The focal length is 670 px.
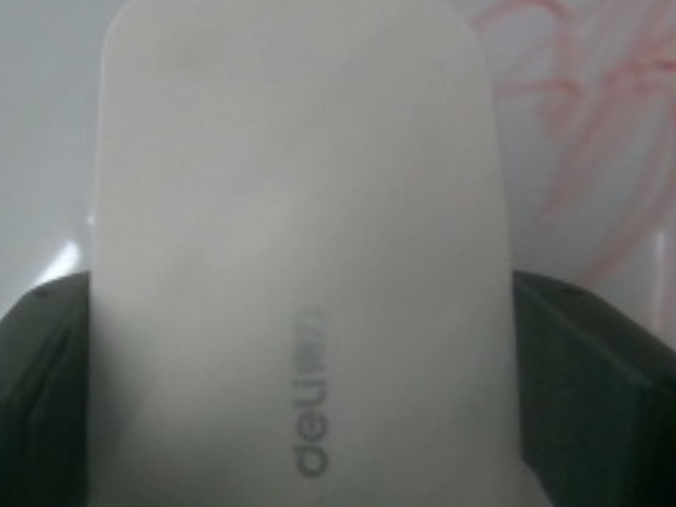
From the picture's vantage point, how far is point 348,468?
0.086m

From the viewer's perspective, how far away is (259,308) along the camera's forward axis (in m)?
0.089

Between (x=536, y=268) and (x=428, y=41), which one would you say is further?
(x=536, y=268)

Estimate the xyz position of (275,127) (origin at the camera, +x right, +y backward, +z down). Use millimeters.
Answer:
(-9, -96, -18)

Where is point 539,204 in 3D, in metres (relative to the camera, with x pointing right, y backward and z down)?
(0.038, -0.135, -0.009)

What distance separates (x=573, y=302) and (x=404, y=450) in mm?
29

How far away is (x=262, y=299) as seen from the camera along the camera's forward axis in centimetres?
9.0

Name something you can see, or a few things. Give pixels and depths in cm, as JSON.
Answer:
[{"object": "eraser", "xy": [299, 324], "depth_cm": 9.0}]

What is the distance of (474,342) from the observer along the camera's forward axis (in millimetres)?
94

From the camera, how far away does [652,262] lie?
138 millimetres

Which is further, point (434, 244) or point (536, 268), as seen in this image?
point (536, 268)

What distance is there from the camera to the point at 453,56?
104mm

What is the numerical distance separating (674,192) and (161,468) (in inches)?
4.43

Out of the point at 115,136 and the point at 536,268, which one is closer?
the point at 115,136

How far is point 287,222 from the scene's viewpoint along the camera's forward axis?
0.305ft

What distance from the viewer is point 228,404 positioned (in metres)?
0.086

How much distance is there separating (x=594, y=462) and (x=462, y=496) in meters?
0.018
